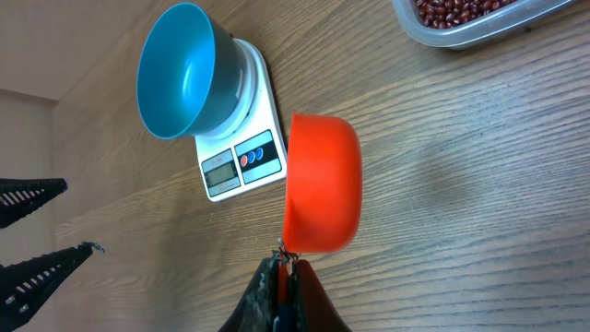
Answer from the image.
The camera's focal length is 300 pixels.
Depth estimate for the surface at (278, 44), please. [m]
0.402 meters
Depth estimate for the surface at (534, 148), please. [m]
0.240 meters
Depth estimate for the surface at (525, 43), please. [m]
0.247 meters
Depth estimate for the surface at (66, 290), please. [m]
0.784 meters
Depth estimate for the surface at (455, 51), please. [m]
0.277 meters
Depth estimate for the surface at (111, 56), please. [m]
0.703 meters
